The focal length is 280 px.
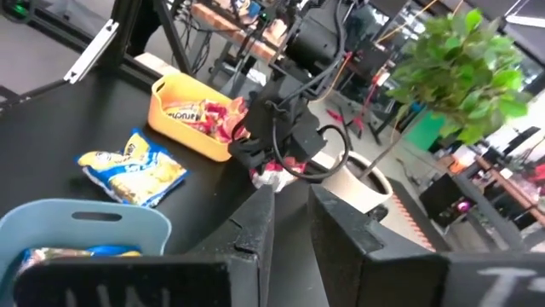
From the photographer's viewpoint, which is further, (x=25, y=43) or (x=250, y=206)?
(x=25, y=43)

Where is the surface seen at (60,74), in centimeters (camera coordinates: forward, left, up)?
(52.3, 40.0, 14.5)

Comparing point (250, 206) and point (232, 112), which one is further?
point (232, 112)

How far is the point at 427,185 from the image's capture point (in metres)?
3.763

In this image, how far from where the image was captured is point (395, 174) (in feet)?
12.086

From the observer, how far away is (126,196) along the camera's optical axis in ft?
1.221

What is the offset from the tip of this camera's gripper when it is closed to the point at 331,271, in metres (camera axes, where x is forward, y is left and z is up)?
(-0.030, -0.007, -0.016)

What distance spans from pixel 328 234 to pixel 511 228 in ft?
11.424

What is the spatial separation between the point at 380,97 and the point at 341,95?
58.9cm

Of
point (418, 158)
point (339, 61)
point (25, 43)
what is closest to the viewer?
point (339, 61)

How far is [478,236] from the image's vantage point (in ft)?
9.656

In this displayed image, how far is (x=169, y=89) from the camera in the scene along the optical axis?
1.934 ft

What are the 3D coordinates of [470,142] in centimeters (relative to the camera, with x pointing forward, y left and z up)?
(49.6, -36.2, 1.5)

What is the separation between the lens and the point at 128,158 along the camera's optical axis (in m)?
0.411

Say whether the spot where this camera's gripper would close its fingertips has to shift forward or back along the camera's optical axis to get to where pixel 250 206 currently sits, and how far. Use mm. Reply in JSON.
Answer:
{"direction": "back", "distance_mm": 25}

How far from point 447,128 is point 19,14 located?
2.925ft

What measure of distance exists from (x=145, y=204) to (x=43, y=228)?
0.127 metres

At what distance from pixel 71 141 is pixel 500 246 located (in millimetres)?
3563

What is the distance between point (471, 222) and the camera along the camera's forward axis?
122.13 inches

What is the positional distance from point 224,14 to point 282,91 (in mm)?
1444

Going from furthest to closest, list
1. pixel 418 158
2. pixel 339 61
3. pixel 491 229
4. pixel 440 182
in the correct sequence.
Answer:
pixel 418 158 > pixel 440 182 > pixel 491 229 > pixel 339 61

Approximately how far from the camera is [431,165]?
15.756 feet

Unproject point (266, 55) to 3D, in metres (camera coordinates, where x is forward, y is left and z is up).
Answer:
(1.591, 0.025, 0.550)

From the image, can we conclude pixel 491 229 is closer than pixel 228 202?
No

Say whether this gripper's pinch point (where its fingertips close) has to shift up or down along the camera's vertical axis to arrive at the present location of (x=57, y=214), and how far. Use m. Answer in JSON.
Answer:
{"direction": "down", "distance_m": 0.044}

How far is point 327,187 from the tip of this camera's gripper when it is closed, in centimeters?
48.9

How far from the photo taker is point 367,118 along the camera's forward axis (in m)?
4.446
